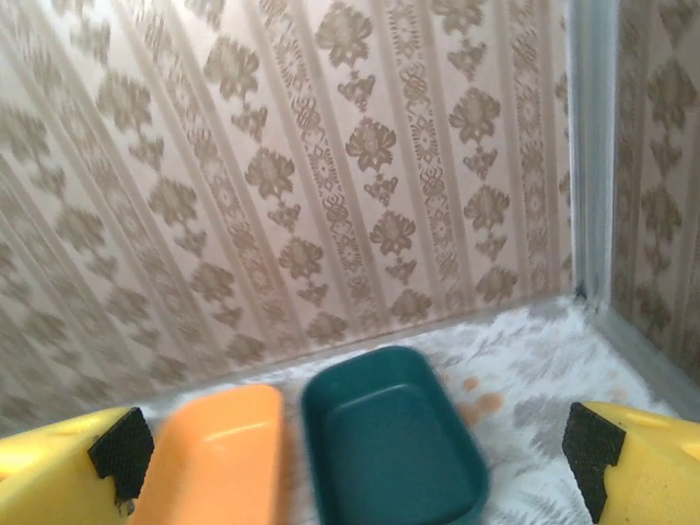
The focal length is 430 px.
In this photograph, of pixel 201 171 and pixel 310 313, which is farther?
pixel 310 313

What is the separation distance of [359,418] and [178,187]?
0.388m

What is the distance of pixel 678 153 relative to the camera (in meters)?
0.435

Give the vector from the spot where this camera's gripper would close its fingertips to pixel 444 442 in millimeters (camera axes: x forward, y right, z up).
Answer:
(392, 103, -170)

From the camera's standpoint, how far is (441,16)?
500mm

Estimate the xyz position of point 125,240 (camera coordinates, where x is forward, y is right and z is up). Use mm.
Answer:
(605, -325, 32)

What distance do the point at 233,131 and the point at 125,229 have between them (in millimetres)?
213

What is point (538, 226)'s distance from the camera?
642mm

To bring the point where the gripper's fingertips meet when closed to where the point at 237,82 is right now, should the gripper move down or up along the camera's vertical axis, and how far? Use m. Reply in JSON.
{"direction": "up", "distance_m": 0.255}

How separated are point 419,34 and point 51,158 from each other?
0.490 m

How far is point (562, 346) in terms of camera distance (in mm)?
567

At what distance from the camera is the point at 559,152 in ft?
1.934

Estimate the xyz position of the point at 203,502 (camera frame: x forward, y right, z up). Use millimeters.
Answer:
(498, -176, -283)

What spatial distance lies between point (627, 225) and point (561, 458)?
318 millimetres

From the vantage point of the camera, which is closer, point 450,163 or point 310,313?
point 450,163

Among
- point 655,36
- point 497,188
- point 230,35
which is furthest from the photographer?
point 497,188

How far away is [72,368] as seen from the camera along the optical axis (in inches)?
27.69

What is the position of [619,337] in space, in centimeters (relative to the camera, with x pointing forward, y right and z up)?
(55.9, 35.2, -9.9)

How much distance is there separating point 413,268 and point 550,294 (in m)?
0.229

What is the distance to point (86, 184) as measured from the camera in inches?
22.24

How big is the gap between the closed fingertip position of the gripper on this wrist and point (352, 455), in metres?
0.452

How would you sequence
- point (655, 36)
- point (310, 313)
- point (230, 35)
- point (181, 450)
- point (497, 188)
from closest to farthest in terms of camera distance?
point (655, 36), point (230, 35), point (181, 450), point (497, 188), point (310, 313)

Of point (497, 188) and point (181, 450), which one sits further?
point (497, 188)

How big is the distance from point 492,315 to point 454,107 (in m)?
0.314

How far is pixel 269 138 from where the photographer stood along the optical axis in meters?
0.553

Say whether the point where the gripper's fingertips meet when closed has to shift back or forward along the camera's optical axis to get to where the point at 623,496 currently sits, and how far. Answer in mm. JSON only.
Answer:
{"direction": "back", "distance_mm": 17}

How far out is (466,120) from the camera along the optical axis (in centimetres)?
55.9
